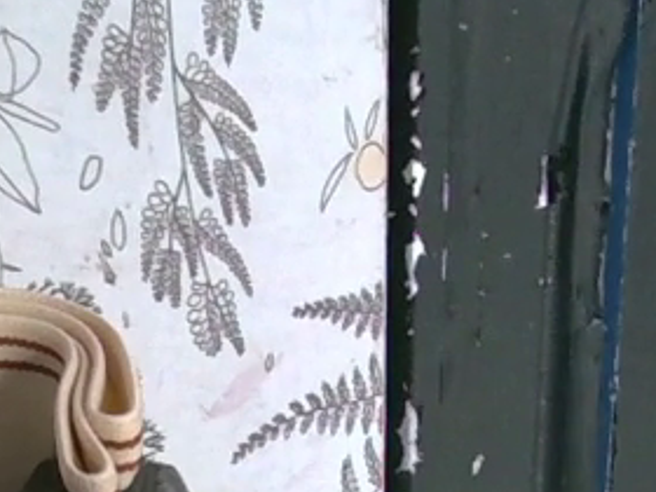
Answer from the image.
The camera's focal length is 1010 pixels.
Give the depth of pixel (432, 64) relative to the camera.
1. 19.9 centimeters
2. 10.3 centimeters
1
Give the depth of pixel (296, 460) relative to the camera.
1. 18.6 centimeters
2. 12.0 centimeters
1
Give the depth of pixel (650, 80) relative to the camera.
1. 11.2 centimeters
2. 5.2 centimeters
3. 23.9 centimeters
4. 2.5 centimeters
3
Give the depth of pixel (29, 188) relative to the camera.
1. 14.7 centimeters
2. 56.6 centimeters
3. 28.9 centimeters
1
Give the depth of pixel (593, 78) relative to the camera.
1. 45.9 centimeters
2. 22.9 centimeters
2
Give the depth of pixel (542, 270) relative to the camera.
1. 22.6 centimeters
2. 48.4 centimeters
1
